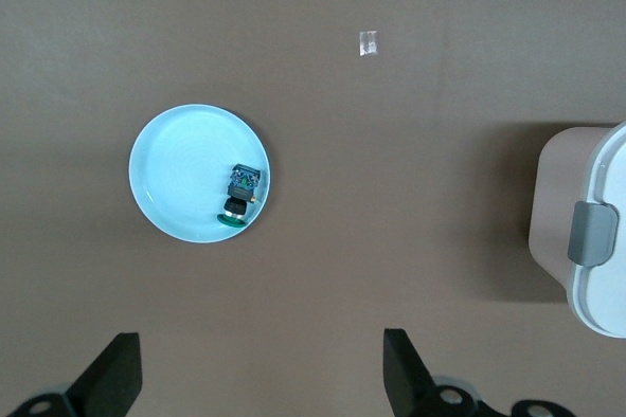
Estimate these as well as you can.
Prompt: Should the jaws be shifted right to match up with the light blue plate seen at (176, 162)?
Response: no

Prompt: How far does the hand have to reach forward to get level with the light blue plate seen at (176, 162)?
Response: 38.8 cm

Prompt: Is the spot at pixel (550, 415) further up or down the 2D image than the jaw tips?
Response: down

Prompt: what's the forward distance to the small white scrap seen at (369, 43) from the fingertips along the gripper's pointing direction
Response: 37.0 cm

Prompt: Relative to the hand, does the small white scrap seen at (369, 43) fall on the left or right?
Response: right

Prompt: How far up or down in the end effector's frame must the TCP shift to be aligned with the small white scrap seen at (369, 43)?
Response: up: 20.5 cm

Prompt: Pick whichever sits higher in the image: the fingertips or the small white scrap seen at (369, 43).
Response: the small white scrap seen at (369, 43)

